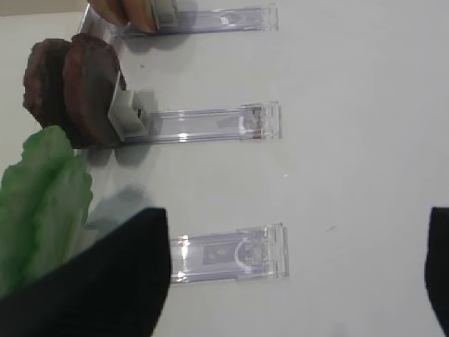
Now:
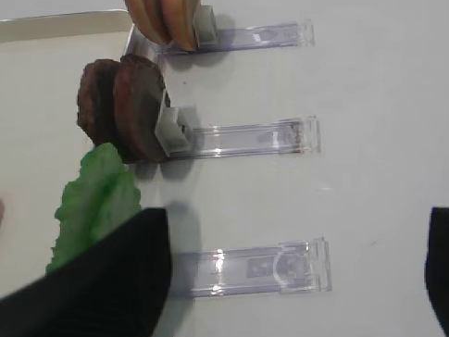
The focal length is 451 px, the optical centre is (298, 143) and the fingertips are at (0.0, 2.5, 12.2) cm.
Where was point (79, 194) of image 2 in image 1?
[21, 179]
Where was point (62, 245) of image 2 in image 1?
[1, 232]
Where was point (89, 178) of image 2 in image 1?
[32, 162]
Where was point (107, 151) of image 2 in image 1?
[54, 134]
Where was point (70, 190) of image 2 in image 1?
[11, 174]
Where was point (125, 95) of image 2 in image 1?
[76, 77]
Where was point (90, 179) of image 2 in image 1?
[33, 163]
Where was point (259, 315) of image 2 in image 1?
[217, 302]
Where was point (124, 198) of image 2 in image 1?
[72, 183]
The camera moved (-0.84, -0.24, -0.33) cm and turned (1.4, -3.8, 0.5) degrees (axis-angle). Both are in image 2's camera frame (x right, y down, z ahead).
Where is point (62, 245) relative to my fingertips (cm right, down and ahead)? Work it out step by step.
Same point in image 1: (1, 232)
Lens distortion: small
With the camera's turn undone = (1, 232) rotated by (-1.4, 3.8, -0.5) degrees = (42, 242)
Parallax in x = 42 - 62 = -20 px
Pixels from centre = 42 - 298 = -256 px
Depth = (focal length * move right - pixels from centre * move ahead) / parallax = (451 * (-0.84) - (-256) * (-0.33)) / (-20) = (-378.84 - 84.48) / (-20) = -463.32 / (-20) = 23.2 cm
Right of the camera = (x - centre x) * depth / focal length = (62 - 298) * 23.2 / 451 = -12.1 cm
Down from the camera = (y - centre y) * depth / focal length = (245 - 143) * 23.2 / 451 = 5.2 cm
Offset = (right, down, depth) - fingertips = (-12.1, 5.2, 23.2) - (0.0, 2.5, 12.2) = (-12.1, 2.7, 11.0) cm
Is that point where the fingertips would close? no
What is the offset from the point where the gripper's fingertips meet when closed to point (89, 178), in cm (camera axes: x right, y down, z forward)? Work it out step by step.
Same point in image 1: (32, 162)
Lens distortion: small
With the camera's turn undone = (32, 162) rotated by (-1.4, 3.8, -0.5) degrees = (71, 174)
Parallax in x = 71 - 89 = -18 px
Pixels from centre = 71 - 298 = -227 px
Depth = (focal length * move right - pixels from centre * move ahead) / parallax = (451 * (-0.84) - (-227) * (-0.33)) / (-18) = (-378.84 - 74.91) / (-18) = -453.75 / (-18) = 25.2 cm
Right of the camera = (x - centre x) * depth / focal length = (89 - 298) * 25.2 / 451 = -11.7 cm
Down from the camera = (y - centre y) * depth / focal length = (178 - 143) * 25.2 / 451 = 2.0 cm
Offset = (right, down, depth) - fingertips = (-11.7, 2.0, 25.2) - (0.0, 2.5, 12.2) = (-11.7, -0.5, 13.0) cm
Is that point where the fingertips would close? no
